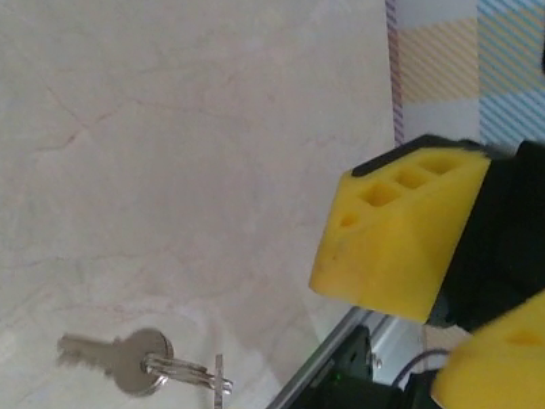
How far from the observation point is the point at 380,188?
0.157 m

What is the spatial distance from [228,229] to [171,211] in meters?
0.059

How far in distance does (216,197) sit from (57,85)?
0.132 m

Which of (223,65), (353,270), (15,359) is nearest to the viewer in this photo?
(353,270)

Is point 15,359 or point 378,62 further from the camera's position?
point 378,62

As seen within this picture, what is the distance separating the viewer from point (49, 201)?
0.769 ft

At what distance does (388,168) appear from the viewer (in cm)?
16.3

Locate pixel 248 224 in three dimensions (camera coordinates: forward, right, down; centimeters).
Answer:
(37.8, -1.7, 1.4)

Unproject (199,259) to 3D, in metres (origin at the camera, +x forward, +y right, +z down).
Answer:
(0.331, -0.046, 0.035)

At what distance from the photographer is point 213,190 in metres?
0.341

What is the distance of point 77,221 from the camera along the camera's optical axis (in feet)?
0.815

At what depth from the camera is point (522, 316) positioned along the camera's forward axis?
111 mm

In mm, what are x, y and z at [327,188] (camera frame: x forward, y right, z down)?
(486, 48, -13)

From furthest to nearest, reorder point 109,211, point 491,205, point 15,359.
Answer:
point 109,211
point 15,359
point 491,205

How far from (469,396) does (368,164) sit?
7.9 centimetres

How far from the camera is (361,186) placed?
156 mm

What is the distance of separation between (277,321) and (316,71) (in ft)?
0.692

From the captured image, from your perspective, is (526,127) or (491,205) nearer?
(491,205)

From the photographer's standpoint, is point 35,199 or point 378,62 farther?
point 378,62

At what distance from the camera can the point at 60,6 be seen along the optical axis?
0.786 ft

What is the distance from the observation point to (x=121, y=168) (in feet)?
0.896

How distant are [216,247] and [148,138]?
9.0 cm

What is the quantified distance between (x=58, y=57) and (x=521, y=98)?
0.545 metres
